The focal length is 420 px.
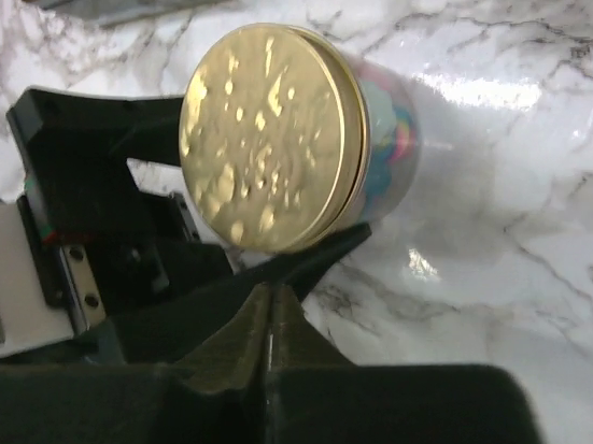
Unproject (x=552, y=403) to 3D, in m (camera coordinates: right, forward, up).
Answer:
(0.099, 0.161, -0.071)

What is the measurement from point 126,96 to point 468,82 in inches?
9.77

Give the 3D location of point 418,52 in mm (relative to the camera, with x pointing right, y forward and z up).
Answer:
(52, 182, 72)

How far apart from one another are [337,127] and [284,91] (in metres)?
0.024

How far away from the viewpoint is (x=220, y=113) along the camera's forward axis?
0.164 m

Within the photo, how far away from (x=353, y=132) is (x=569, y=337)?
4.41 inches

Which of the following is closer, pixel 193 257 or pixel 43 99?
pixel 43 99

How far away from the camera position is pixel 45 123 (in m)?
0.162

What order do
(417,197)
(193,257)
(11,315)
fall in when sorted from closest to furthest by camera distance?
1. (11,315)
2. (417,197)
3. (193,257)

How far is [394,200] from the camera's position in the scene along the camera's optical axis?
18.6 centimetres

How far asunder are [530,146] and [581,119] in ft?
0.058

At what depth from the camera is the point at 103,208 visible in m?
0.177

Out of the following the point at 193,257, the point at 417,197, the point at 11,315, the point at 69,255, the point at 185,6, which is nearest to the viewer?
the point at 11,315

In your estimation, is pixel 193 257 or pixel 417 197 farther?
pixel 193 257

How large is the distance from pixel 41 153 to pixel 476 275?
0.183 metres

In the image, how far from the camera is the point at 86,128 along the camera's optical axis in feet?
0.567

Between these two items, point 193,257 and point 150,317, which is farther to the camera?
point 193,257

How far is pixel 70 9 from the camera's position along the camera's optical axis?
284 mm

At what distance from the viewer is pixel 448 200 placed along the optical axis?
0.179 metres

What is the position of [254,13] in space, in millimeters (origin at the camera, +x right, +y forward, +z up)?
(-23, 235, 115)

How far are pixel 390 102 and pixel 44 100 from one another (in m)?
0.136

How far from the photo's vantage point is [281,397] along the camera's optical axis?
0.032 meters

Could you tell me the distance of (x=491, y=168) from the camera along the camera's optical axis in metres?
0.168
